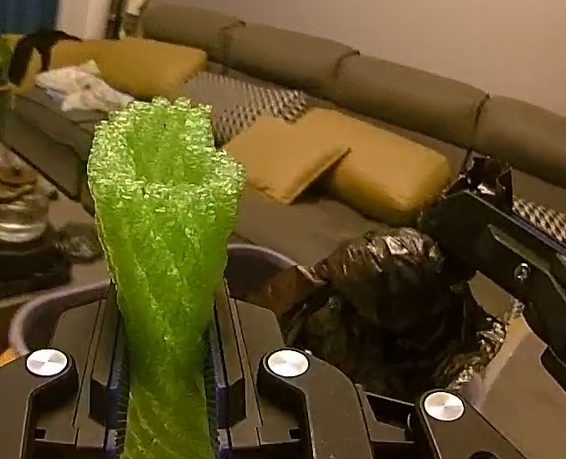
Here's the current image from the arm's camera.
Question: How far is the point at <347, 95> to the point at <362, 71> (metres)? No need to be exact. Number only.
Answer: 0.12

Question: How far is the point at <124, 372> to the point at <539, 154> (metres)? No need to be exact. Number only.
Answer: 1.91

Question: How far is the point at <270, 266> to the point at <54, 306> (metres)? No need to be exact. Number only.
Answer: 0.18

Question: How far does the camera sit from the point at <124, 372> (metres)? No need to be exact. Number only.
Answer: 0.09

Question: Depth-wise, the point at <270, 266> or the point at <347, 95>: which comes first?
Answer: point at <270, 266>

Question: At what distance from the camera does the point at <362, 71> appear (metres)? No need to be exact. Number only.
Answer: 2.05

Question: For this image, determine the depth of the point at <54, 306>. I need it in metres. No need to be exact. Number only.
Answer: 0.27

